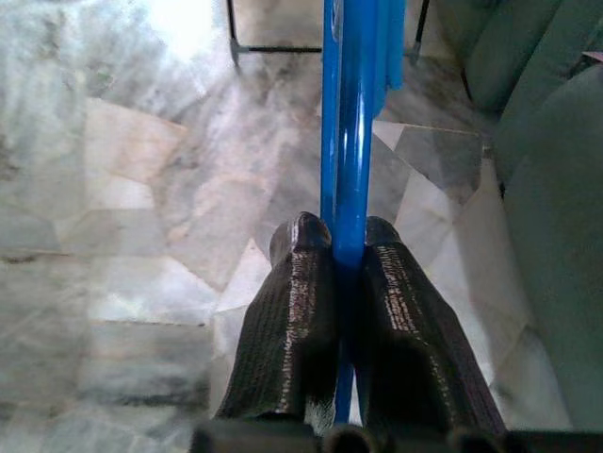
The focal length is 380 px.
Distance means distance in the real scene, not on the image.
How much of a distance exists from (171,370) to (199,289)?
0.168m

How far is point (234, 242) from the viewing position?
0.868 m

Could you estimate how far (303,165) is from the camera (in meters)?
0.968

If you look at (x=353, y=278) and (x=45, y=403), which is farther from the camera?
(x=45, y=403)

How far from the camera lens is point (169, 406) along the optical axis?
0.730 metres

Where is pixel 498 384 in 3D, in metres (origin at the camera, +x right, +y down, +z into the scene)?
(0.397, 0.321, 0.760)

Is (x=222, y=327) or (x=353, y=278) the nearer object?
(x=353, y=278)

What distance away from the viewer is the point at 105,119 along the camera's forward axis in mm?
1023

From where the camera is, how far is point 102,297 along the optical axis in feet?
2.679

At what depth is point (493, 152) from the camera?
97.4 centimetres

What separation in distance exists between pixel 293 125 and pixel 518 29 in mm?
548

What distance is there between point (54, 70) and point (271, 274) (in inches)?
52.48

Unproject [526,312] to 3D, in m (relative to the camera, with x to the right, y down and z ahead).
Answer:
(0.484, 0.191, 0.815)

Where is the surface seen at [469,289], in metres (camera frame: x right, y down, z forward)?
(0.368, 0.143, 0.828)

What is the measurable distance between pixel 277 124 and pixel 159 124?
31.4 centimetres

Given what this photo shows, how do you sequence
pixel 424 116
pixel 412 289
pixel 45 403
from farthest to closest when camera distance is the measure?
1. pixel 424 116
2. pixel 45 403
3. pixel 412 289

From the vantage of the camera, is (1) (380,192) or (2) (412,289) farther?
(1) (380,192)

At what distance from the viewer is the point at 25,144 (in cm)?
97.6

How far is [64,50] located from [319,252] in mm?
1391

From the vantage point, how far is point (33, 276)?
0.836 meters

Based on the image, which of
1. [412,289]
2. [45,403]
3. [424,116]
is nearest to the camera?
[412,289]

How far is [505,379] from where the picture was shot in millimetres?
765

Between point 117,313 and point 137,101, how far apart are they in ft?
1.928
